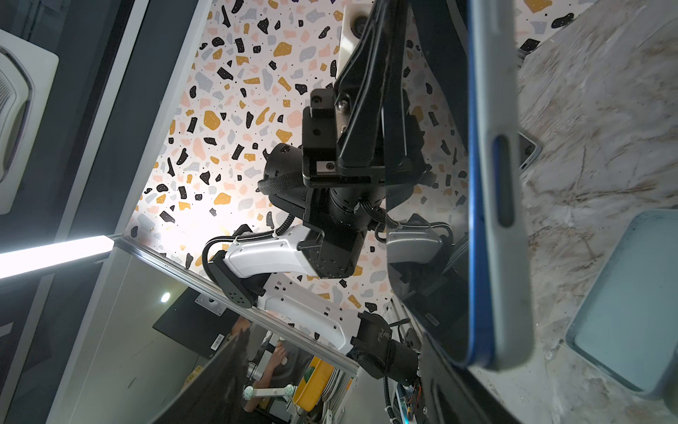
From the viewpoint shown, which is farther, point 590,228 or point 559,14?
point 559,14

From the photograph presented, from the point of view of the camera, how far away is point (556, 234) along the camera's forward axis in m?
0.321

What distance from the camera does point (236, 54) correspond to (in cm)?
79.4

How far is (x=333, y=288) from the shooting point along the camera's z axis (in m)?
0.805

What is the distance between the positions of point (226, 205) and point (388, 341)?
650 millimetres

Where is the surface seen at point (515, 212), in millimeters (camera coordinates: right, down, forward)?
(45, 1, 59)

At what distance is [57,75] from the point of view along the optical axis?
161.4 cm

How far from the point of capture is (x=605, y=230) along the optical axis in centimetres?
26.7

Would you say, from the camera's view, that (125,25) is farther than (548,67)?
Yes

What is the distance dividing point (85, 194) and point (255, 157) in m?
2.167

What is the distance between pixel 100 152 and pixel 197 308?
195.6 cm

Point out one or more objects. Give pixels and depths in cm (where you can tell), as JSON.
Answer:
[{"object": "empty light-blue case", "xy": [623, 312]}, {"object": "grey phone case", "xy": [514, 257], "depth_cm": 5.9}]

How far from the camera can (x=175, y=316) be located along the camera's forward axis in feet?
2.804

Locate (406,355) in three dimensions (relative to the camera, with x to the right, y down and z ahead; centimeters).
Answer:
(13.9, 26.1, 45.6)

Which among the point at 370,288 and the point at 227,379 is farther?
the point at 370,288

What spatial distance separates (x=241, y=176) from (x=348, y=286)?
50.7 centimetres

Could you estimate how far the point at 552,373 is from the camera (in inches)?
9.90

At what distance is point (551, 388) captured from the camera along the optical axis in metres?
0.247
